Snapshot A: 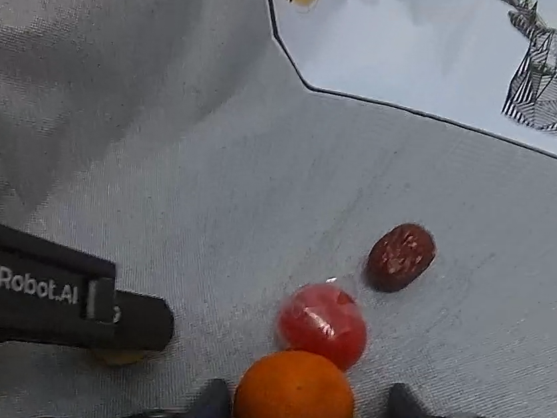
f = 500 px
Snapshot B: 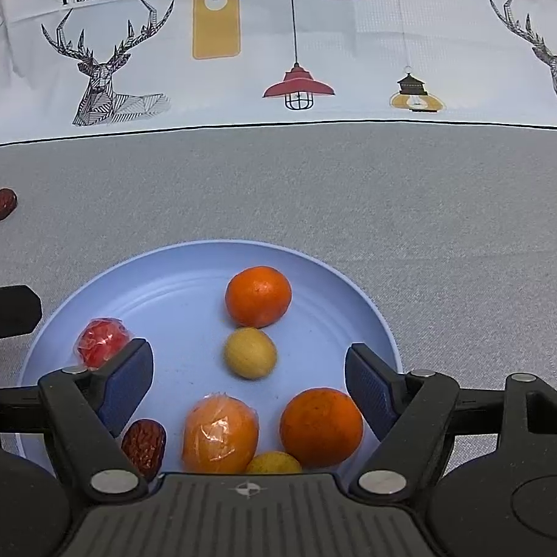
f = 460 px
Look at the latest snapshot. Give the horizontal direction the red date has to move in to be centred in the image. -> Right
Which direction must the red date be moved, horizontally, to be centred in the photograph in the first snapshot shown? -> Left
